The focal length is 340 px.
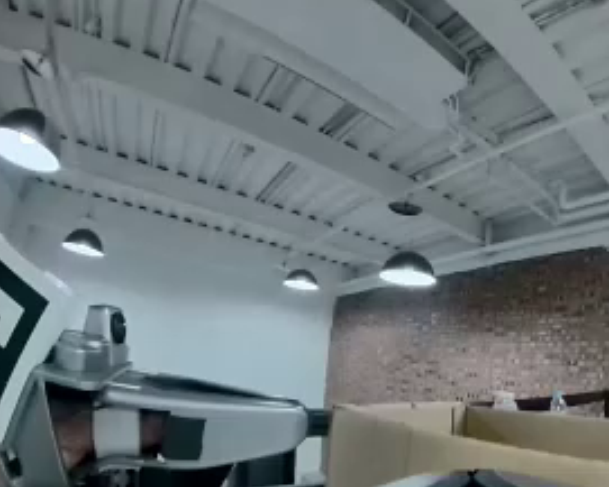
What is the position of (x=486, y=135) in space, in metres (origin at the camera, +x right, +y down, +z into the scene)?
(1.258, -0.856, 2.257)

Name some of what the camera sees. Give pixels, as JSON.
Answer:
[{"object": "box", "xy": [502, 449]}]

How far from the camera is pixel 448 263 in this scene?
4250mm

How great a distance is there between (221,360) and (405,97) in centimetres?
511.7

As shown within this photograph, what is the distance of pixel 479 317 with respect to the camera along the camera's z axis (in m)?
3.477

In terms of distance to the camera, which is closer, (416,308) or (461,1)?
(461,1)

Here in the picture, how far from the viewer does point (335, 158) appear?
10.097 feet

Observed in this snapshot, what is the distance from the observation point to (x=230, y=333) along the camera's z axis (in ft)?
19.486

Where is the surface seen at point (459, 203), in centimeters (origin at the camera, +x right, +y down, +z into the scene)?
(168.0, -50.7, 358.9)

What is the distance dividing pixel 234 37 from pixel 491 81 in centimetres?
155.4

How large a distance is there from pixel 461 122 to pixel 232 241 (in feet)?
15.576

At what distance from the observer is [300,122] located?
300.5 cm

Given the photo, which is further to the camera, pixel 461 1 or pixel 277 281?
pixel 277 281

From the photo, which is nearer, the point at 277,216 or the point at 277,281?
the point at 277,216

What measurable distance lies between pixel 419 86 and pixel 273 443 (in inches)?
80.66

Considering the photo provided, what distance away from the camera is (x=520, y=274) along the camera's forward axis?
3125mm

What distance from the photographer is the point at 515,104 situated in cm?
203.2

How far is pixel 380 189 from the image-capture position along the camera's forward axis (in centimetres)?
320.0
